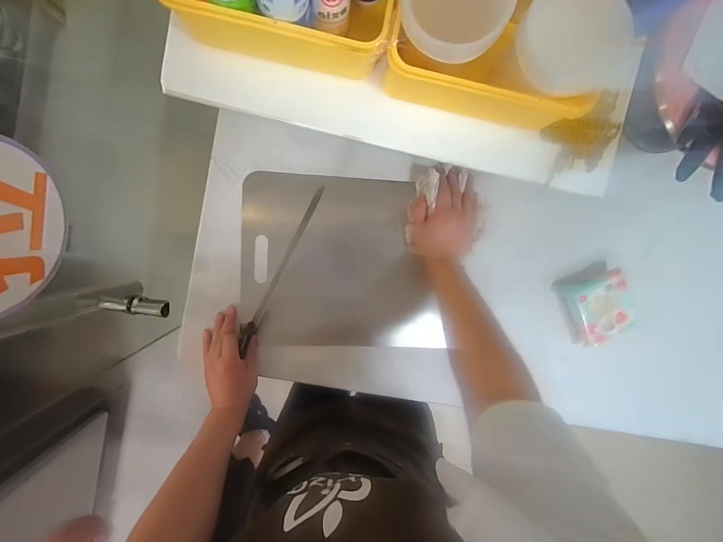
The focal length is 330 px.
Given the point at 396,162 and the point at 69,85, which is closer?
the point at 396,162

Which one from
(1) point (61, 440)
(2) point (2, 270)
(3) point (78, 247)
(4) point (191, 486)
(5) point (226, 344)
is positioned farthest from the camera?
(3) point (78, 247)

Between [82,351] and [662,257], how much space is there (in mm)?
2231

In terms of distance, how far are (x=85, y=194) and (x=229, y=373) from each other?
145.4cm

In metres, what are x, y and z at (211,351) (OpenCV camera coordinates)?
(-0.251, 0.134, 0.544)

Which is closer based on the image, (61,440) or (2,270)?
(2,270)

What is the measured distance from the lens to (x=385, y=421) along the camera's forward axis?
0.665m

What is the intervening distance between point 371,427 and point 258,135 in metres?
0.556

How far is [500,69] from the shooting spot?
39.2 centimetres

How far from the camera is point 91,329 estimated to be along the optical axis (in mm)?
1367

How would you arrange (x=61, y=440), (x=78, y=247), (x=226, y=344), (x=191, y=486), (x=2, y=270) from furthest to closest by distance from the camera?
(x=78, y=247), (x=61, y=440), (x=226, y=344), (x=191, y=486), (x=2, y=270)

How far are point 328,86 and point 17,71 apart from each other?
129.3cm

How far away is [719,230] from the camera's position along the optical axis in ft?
3.162

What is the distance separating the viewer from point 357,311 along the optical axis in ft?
1.952

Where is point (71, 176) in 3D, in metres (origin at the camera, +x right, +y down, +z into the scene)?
(-1.220, -0.398, 1.369)

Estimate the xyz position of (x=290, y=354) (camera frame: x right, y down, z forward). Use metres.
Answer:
(-0.127, 0.149, 0.582)

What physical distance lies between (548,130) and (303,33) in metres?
0.330

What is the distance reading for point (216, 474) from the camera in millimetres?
439

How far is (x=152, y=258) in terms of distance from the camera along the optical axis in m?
1.695

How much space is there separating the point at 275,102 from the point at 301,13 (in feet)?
0.506

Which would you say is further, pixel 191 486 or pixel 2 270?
pixel 191 486

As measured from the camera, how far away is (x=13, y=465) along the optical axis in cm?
89.7

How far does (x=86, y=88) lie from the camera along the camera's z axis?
4.300 feet
